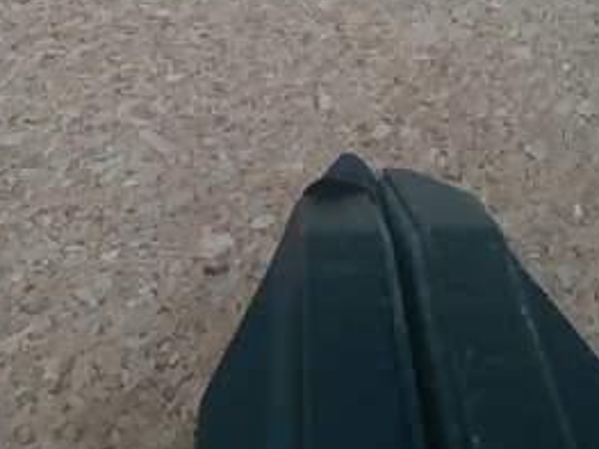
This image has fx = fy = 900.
**Question:** What's the depth to point <417, 338>?
**Answer:** 0.070 m

**Question:** What's the distance from my viewpoint to point <142, 92>?
**Answer:** 0.129 m

**Question:** What's the distance to point <215, 352> from the camera position?
**Answer:** 0.103 m

**Question:** Check which of point <483, 308> and point <99, 19> is farther from the camera.
**Answer:** point <99, 19>

**Question:** Say whether point <586, 185> is located less than 0.095 m from the camera that shot this. True or false?
**Answer:** false

**Question:** Point <37, 343> — depth?
**Answer:** 0.102 m

